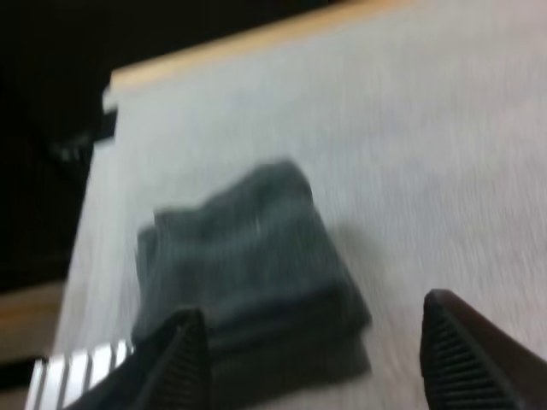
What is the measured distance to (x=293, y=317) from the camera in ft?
1.040

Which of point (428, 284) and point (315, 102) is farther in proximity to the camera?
point (315, 102)

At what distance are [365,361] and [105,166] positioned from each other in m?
0.383

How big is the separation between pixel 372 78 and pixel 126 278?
33.3cm

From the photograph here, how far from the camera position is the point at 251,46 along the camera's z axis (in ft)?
2.278

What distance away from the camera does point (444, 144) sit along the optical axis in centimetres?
47.7

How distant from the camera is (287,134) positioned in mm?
547

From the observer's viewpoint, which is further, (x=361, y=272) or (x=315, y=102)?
(x=315, y=102)

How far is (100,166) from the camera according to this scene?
59.4cm

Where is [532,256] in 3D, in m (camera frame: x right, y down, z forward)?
(0.178, 0.030, 0.376)

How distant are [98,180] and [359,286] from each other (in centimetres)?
33.2

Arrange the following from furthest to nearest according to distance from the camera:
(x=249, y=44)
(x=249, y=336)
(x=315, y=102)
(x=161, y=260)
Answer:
1. (x=249, y=44)
2. (x=315, y=102)
3. (x=161, y=260)
4. (x=249, y=336)

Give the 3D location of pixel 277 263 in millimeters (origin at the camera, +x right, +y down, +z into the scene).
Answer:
(-5, 33, 349)

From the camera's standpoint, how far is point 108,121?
0.658 meters

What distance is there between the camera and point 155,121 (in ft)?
2.066

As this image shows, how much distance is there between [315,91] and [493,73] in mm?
185

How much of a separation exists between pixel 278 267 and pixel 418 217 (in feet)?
0.470

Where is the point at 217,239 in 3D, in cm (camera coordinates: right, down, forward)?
(-5.1, 1.9, 40.0)

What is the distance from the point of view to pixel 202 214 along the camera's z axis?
1.398 feet

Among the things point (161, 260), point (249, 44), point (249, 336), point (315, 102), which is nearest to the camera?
point (249, 336)

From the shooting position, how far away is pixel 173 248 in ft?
1.281

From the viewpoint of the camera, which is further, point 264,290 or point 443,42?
point 443,42

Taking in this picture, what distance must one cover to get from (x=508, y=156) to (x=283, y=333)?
0.858ft
